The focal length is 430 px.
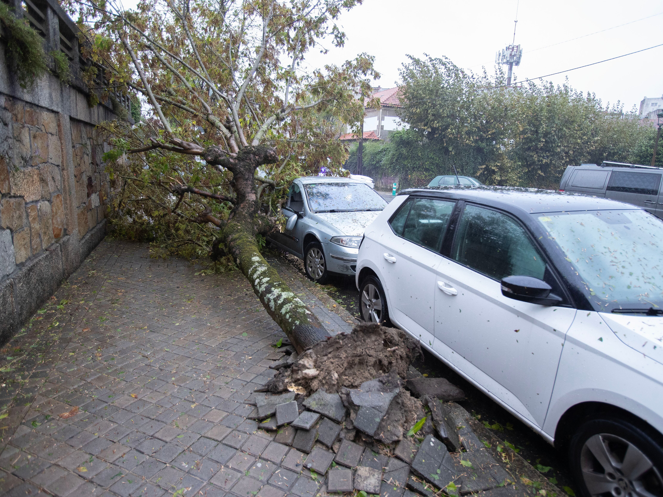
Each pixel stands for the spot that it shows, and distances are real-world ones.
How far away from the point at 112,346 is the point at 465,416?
10.7 feet

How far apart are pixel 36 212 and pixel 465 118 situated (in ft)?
84.3

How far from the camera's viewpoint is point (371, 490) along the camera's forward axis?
244 centimetres

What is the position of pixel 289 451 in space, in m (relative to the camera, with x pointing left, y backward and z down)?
(0.27, -2.72, 1.30)

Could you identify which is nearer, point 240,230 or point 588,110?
point 240,230

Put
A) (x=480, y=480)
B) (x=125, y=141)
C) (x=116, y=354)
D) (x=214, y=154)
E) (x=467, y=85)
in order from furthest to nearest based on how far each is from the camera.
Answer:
1. (x=467, y=85)
2. (x=125, y=141)
3. (x=214, y=154)
4. (x=116, y=354)
5. (x=480, y=480)

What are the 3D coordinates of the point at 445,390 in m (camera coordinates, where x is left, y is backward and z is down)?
(-0.93, -3.45, 1.15)

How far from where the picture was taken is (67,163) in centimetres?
634

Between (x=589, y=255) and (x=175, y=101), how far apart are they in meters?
8.92

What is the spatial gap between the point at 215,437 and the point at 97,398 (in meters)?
1.08

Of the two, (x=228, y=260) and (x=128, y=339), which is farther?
(x=228, y=260)

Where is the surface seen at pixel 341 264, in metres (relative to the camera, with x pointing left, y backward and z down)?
(-0.15, -6.52, 0.25)

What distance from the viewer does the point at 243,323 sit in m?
4.92

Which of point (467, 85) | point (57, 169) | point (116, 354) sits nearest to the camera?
point (116, 354)

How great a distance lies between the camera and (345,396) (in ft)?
9.72

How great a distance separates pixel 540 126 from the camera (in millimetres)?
26383

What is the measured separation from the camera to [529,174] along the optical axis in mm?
28148

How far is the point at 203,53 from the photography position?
30.2 feet

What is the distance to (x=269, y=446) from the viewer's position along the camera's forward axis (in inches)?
109

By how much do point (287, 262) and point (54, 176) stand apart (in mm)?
4158

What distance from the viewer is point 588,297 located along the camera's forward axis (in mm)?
2530

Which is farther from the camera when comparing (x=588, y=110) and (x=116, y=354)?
(x=588, y=110)

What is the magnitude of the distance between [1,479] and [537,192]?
4303 millimetres
